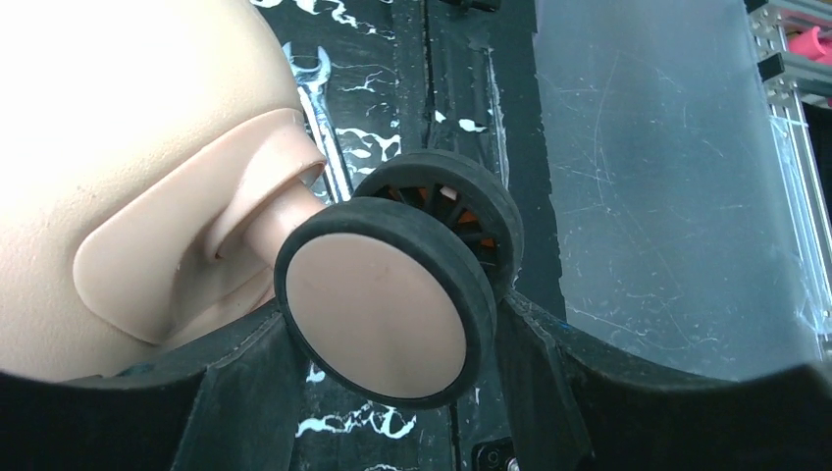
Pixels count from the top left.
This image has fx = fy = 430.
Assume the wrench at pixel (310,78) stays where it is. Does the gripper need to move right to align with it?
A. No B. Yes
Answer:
A
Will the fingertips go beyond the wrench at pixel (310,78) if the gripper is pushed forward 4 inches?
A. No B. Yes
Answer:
A
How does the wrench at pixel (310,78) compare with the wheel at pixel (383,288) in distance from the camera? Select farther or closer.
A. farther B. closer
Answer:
A
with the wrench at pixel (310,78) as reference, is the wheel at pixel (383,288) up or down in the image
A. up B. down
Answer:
B
